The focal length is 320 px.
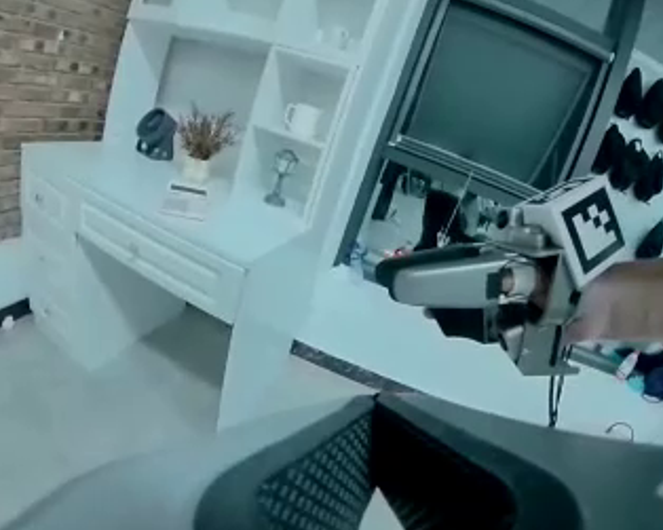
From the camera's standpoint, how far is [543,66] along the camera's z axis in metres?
1.197

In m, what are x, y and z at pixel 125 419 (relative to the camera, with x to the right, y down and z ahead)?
(-0.740, 0.553, 0.991)

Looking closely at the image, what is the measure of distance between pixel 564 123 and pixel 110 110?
2101mm

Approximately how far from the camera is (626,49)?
92.6 centimetres

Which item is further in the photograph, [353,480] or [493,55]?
[493,55]

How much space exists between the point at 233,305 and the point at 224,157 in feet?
2.487

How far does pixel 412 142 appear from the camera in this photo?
1476mm

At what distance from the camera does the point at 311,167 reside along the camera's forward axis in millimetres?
1073

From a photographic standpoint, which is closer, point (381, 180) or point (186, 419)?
point (186, 419)

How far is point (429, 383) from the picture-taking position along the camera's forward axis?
1410 mm

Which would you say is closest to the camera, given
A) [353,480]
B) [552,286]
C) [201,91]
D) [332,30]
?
[353,480]

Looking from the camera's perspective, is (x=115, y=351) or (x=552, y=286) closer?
(x=552, y=286)

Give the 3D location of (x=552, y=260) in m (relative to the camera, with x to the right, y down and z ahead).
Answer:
(0.162, -0.002, 0.203)

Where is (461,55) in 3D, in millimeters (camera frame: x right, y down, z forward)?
(622, -1025, 1298)

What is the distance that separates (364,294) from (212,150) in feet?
3.221

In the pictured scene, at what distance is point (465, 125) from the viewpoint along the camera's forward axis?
1420 millimetres

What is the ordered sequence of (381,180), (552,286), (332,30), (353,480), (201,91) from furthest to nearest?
(381,180)
(201,91)
(332,30)
(552,286)
(353,480)

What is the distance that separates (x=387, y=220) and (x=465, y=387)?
94.1 centimetres

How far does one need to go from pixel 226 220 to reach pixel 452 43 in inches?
53.99

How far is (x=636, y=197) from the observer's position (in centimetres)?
119.0

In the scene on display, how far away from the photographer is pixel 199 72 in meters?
1.227

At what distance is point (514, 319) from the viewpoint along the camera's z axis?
23.9cm

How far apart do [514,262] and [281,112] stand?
1.053 meters
